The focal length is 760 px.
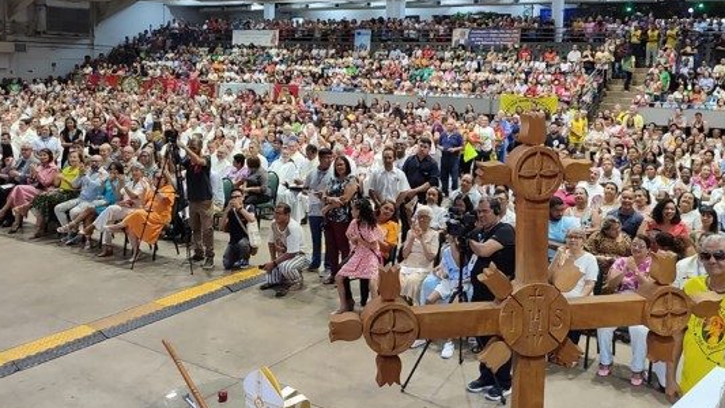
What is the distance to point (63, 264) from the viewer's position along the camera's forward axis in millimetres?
9955

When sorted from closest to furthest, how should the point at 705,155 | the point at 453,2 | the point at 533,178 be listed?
the point at 533,178 → the point at 705,155 → the point at 453,2

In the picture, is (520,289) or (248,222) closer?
(520,289)

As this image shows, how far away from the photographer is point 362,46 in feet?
99.7

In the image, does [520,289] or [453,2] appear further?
[453,2]

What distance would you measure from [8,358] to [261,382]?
12.6ft

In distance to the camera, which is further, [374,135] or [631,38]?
[631,38]

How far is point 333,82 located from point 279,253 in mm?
17796

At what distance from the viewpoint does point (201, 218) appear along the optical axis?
990 cm

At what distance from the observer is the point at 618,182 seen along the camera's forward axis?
36.5 feet

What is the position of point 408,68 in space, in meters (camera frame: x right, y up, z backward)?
(1.62, 4.74, -26.95)

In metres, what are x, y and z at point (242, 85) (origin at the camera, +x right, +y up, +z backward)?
(-4.19, 4.16, -26.92)

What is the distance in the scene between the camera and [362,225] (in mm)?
7603

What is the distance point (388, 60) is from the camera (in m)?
28.4

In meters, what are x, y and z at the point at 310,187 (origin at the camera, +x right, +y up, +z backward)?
(-0.65, 0.21, -9.67)

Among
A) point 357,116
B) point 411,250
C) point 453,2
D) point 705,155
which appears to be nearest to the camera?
point 411,250

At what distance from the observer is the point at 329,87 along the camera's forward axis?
2595cm

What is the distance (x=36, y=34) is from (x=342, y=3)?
14402 millimetres

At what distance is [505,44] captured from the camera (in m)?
26.8

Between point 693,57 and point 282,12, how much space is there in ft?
75.1

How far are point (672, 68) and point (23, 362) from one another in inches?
821

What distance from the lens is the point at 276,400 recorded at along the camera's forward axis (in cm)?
395

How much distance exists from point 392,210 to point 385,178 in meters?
1.76
